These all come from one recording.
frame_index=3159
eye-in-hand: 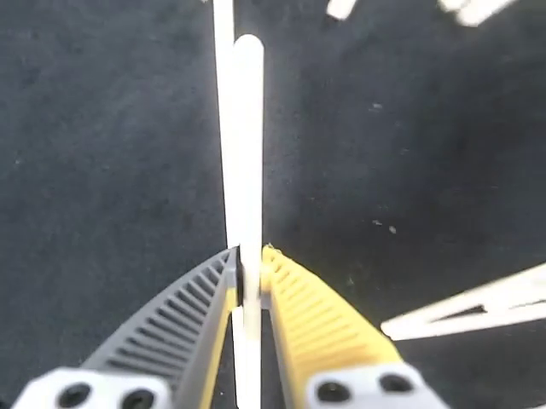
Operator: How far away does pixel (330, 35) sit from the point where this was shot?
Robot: 4.8 in
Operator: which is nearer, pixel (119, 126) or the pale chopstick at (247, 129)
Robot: the pale chopstick at (247, 129)
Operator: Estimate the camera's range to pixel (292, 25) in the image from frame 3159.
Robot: 4.8 in
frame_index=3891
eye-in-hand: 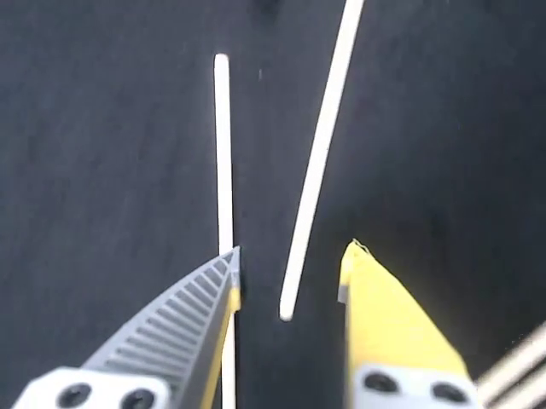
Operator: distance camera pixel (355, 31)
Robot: 5.9 in
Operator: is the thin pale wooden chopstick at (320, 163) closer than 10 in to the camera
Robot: yes
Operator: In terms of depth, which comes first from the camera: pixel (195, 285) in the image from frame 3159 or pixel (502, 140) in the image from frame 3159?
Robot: pixel (195, 285) in the image from frame 3159
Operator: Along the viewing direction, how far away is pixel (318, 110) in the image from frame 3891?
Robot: 6.2 in
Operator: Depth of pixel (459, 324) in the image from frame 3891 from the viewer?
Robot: 6.8 in
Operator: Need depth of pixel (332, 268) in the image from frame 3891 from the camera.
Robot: 6.6 in
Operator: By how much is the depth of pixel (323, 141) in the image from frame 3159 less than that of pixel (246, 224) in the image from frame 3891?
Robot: 1.1 in
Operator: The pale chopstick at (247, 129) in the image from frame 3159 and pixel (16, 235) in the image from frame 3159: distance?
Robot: 4.5 in
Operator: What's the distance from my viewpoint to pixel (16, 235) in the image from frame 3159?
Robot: 6.1 in
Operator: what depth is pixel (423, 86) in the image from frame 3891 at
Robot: 6.1 in
